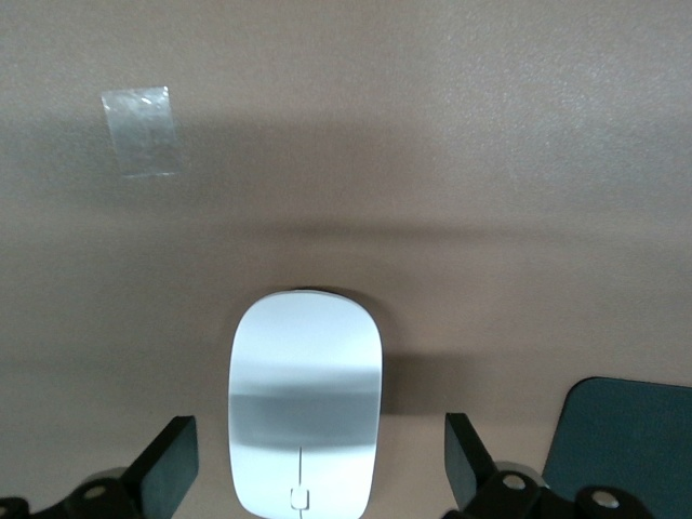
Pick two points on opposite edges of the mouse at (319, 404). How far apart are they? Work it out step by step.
Real size ≈ 5.9 cm
Endpoints: (228, 404), (380, 404)
Apparent size = 380 - 228 = 152 px
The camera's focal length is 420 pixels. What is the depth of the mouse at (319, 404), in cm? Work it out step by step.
Distance from the camera = focal length * real size / apparent size = 420 * 5.9 / 152 = 16.3 cm
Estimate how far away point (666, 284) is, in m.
0.162
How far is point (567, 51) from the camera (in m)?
0.139
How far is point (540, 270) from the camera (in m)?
0.161
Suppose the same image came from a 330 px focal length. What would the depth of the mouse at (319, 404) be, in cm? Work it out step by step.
Distance from the camera = focal length * real size / apparent size = 330 * 5.9 / 152 = 12.8 cm
